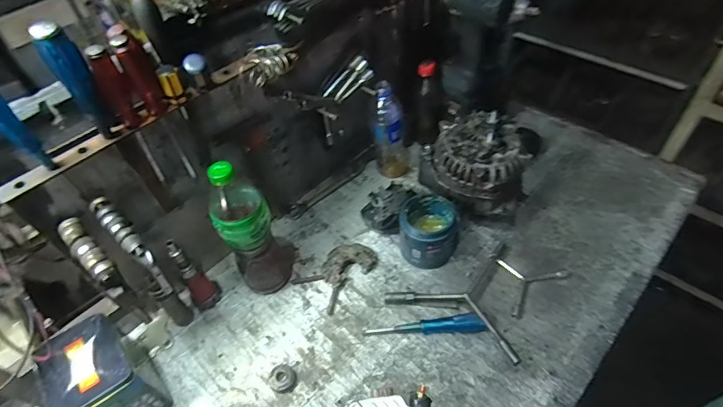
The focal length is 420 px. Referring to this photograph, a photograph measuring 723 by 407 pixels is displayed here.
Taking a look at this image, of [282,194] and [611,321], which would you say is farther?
[282,194]

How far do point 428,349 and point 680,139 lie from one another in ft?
4.262

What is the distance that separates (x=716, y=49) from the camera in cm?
126.8

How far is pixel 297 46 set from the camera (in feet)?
2.054

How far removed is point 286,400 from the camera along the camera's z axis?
61.9cm

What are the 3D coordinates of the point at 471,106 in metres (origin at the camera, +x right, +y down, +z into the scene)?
(0.224, -0.199, 0.856)

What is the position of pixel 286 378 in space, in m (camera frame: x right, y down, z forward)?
(-0.112, 0.260, 0.622)

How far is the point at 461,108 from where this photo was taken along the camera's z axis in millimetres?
873

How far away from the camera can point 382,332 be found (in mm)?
672

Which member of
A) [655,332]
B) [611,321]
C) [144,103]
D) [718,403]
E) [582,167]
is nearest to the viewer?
[144,103]

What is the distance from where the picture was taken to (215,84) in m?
0.543

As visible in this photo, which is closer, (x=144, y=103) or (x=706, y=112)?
(x=144, y=103)

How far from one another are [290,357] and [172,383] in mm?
183

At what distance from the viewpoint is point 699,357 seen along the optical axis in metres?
1.618

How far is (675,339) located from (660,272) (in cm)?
28.4

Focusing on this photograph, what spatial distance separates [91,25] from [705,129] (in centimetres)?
195.8

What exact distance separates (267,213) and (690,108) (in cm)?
132.8

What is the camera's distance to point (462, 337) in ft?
2.160

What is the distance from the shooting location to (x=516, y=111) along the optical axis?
1.061 m

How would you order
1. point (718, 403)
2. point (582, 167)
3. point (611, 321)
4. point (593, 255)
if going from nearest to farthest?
1. point (611, 321)
2. point (593, 255)
3. point (582, 167)
4. point (718, 403)

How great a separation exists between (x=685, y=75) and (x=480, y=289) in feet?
4.116

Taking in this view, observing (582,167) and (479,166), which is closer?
(479,166)

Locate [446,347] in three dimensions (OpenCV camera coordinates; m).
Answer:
(0.132, 0.223, 0.650)
